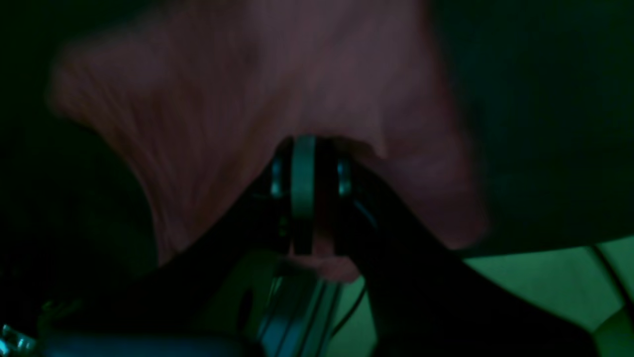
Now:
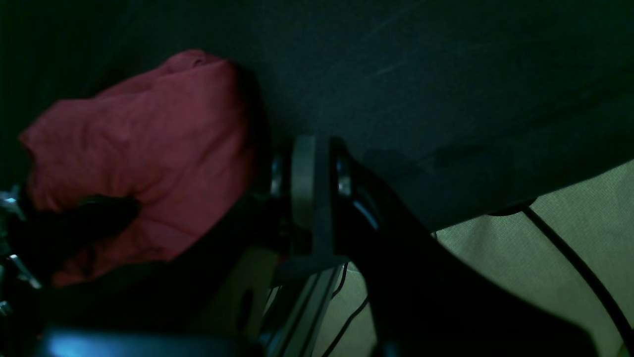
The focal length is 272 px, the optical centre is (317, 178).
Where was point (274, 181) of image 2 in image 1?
on the gripper
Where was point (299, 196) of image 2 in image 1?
on the gripper
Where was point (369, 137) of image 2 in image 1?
[517, 118]
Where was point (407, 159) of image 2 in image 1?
[562, 158]
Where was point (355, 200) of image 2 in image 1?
on the gripper
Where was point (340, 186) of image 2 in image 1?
on the gripper
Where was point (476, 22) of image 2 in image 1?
out of view
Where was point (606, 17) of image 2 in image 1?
out of view
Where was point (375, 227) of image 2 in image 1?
on the gripper
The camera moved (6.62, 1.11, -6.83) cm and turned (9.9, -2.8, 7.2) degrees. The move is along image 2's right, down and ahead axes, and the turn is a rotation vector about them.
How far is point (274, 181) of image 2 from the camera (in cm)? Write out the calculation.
In image 1: it moves with the camera, so can't triangulate
Depth ≈ 8.2 cm
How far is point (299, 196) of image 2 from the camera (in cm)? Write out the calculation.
In image 1: it moves with the camera, so can't triangulate
Depth ≈ 8.4 cm
